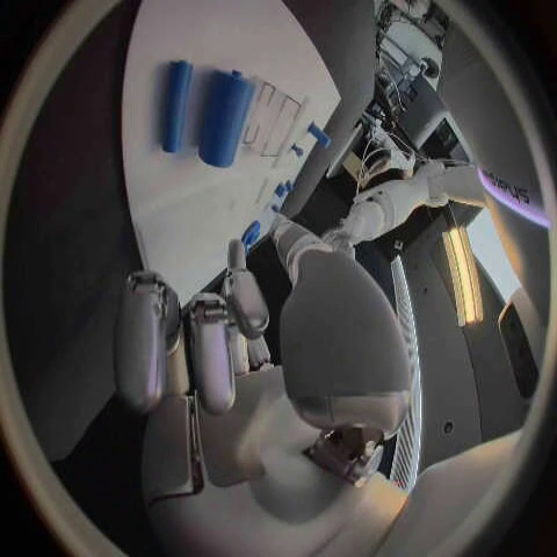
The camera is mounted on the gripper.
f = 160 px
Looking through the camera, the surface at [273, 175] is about 26.5 centimetres away.
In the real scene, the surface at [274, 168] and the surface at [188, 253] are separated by 18.2 centimetres, point to point.
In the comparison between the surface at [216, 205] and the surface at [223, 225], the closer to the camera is the surface at [216, 205].
